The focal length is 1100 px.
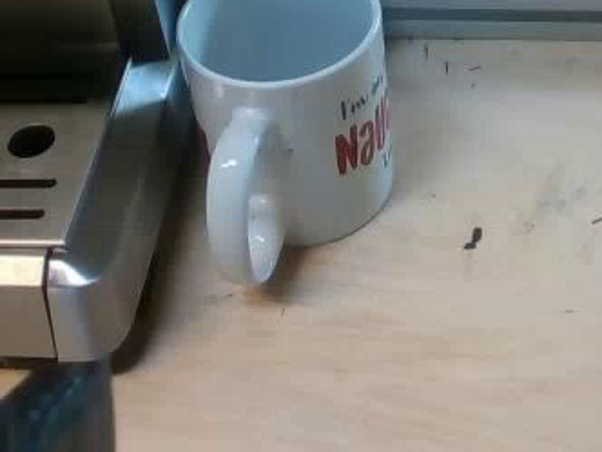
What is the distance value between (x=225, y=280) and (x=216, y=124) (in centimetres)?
7.3

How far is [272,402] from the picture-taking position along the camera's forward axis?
426mm

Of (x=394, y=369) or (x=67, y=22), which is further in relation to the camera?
(x=67, y=22)

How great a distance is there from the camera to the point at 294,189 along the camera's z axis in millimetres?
442

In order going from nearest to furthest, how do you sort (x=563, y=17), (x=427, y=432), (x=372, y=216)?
(x=427, y=432) → (x=372, y=216) → (x=563, y=17)

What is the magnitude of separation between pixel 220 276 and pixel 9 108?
113 mm

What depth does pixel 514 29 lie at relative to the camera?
0.54 m

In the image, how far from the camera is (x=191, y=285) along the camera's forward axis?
0.47 m

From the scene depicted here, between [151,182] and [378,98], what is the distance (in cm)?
9.8

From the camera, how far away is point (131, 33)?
0.48 m

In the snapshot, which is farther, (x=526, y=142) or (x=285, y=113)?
(x=526, y=142)

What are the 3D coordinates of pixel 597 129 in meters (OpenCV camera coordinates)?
(0.135, -0.044, 0.499)

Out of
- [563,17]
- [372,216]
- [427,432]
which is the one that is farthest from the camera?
[563,17]

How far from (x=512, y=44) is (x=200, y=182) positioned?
172mm

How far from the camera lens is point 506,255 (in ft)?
1.50

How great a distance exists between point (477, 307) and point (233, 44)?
14.9 cm

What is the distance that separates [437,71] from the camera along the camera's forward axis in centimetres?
53.8

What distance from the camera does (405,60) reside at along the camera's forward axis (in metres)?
0.55

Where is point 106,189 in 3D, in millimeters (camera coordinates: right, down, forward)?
(-76, -14, 436)

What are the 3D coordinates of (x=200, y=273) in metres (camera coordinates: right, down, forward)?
(-0.042, 0.020, 0.471)

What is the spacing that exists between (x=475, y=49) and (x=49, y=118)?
21.2 cm

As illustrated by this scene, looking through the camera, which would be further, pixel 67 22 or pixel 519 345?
pixel 67 22

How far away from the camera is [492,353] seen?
428 mm
